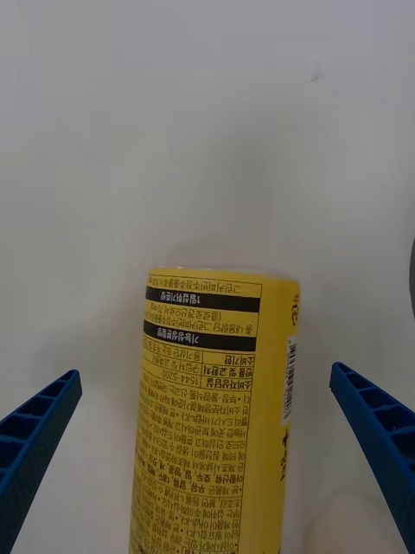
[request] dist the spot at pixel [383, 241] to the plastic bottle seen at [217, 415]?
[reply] Around 142 mm
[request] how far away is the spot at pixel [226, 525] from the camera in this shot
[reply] Around 114 mm
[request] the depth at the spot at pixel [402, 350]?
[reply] Around 194 mm
